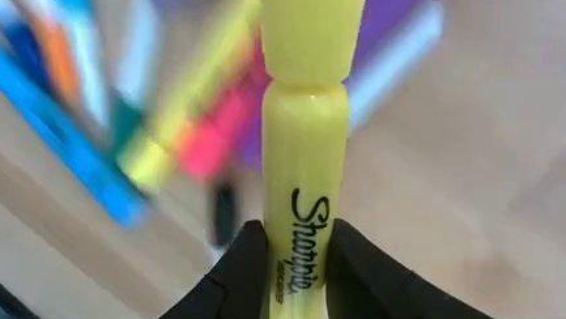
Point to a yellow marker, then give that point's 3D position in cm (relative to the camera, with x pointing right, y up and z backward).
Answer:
(298,135), at (0.3, 0.4, -7.3)

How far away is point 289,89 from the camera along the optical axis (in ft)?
0.234

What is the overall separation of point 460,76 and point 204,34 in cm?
10.4

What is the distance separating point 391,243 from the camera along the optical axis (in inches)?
7.19

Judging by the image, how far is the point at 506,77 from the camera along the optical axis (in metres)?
0.152

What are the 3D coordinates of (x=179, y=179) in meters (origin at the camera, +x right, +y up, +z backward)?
(-0.051, -0.010, -0.208)

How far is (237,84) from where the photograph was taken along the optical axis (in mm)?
169

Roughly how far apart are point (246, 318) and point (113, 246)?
0.200 meters

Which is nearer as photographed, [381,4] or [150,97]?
[381,4]

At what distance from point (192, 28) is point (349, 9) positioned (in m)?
0.135

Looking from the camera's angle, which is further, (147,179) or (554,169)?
(147,179)

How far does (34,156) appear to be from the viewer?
9.30 inches

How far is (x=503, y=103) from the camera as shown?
0.155 m

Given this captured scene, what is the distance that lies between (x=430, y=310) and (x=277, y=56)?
0.148 ft

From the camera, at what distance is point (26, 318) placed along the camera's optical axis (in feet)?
0.925

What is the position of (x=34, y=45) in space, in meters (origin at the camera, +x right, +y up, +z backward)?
(-0.124, 0.057, -0.206)

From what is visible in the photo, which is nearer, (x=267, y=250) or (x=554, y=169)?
(x=267, y=250)

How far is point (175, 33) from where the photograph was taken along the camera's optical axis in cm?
18.7
